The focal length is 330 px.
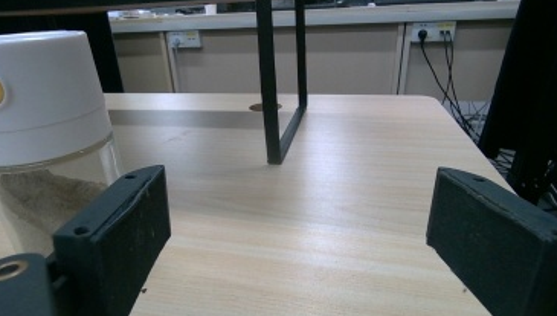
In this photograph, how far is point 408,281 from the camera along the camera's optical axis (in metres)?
0.213

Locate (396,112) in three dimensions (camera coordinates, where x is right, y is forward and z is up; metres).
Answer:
(0.188, 0.539, 0.073)

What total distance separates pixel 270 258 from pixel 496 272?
0.175m

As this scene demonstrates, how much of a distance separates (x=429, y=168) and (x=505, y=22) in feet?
4.378

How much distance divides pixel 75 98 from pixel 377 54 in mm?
1478

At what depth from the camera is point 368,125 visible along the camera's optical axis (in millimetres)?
485

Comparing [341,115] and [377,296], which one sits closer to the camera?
[377,296]

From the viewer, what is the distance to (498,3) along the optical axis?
137.0 centimetres

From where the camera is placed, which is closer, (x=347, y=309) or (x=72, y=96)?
(x=72, y=96)

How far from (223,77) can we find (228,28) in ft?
0.736

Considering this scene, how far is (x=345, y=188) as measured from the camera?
326 millimetres

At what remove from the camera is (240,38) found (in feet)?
4.916

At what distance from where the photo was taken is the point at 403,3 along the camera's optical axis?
160.9cm

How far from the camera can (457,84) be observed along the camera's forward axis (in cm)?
146.0

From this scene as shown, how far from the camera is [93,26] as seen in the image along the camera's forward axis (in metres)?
1.266

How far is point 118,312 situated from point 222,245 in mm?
186

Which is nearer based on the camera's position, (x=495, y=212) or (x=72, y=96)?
(x=495, y=212)

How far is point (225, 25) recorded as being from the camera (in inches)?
58.33

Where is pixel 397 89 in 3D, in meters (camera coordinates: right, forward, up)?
(0.533, 1.511, 0.308)

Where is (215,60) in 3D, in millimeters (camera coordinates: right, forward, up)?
(-296, 1561, 460)

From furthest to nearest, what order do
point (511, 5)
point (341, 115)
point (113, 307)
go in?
1. point (511, 5)
2. point (341, 115)
3. point (113, 307)

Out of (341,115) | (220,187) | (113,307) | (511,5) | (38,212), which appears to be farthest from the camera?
(511,5)

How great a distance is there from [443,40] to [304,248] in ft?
4.699
